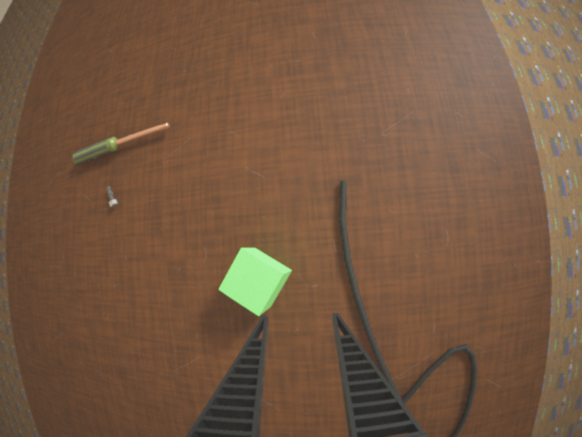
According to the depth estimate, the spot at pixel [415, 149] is 10.1 inches from the camera.
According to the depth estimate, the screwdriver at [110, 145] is 11.8 inches from the camera.
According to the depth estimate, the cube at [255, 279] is 9.0 inches from the camera.
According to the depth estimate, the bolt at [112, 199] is 11.7 inches from the camera.
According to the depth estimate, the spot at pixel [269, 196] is 10.8 inches from the camera.
